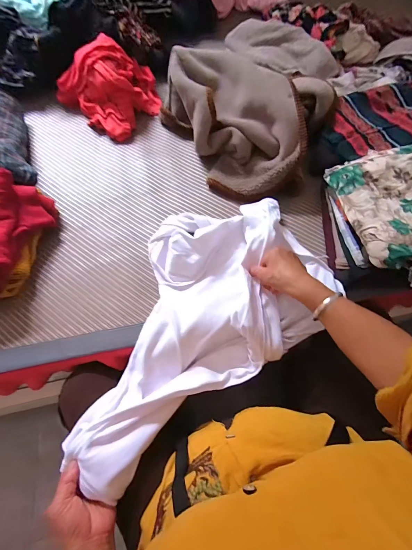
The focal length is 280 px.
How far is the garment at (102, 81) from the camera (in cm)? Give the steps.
Edges: (75, 51), (158, 115)
Actual size: about 28.1 cm
Size in pixels = sqrt((158 - 75)^2 + (115 - 51)^2) = 105 px
Depth = focal length * actual size / size in pixels = 280 * 28.1 / 105 = 74.9 cm
